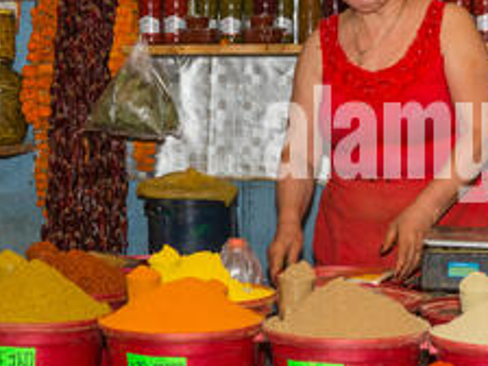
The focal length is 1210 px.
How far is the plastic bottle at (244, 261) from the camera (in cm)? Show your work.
Endpoints: (228, 239), (258, 285)
True size ≈ 10.2 cm
Apparent size = √((258 - 228)² + (285 - 239)²) = 55 px
Depth = focal length · true size / apparent size = 1210 · 10.2 / 55 = 224.4 cm
